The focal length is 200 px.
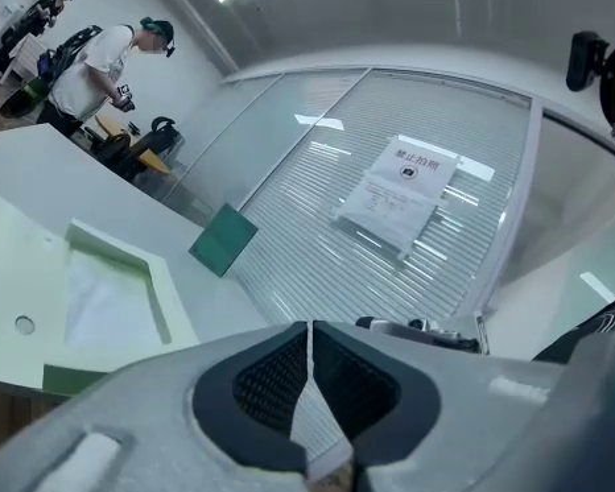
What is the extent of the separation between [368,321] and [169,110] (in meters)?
4.62

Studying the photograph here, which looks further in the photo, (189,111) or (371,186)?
(189,111)

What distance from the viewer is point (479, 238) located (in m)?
0.56

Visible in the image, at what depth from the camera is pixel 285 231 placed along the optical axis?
0.93m

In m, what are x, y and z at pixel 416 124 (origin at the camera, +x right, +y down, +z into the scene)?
(0.548, -0.603, 0.812)

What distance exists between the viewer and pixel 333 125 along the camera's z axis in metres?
1.05

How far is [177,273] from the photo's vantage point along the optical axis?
57.4 cm

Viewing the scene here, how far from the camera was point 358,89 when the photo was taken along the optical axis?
1.10 m

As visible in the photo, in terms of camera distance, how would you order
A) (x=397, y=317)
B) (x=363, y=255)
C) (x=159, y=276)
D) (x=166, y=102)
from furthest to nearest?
(x=166, y=102) > (x=363, y=255) > (x=397, y=317) > (x=159, y=276)

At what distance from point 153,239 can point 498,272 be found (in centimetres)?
117.3

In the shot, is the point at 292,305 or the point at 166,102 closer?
the point at 292,305

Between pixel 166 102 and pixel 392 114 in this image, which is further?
pixel 166 102

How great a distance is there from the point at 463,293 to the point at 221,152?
1910 millimetres

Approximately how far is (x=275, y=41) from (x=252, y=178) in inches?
126.41

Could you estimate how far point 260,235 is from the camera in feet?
3.23

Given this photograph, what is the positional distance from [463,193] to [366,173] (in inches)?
16.40

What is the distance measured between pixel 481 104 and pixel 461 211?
71.3cm

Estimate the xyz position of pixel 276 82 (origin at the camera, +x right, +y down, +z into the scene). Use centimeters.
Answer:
(-35.6, -176.6, 174.3)

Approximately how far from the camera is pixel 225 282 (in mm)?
777

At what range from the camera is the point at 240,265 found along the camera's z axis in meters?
0.96

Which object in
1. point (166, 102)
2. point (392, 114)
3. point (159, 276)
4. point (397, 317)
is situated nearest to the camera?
point (159, 276)

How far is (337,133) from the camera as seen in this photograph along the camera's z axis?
101.5 centimetres

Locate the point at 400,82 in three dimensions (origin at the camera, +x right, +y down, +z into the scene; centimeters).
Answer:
(60.3, -105.5, 96.9)
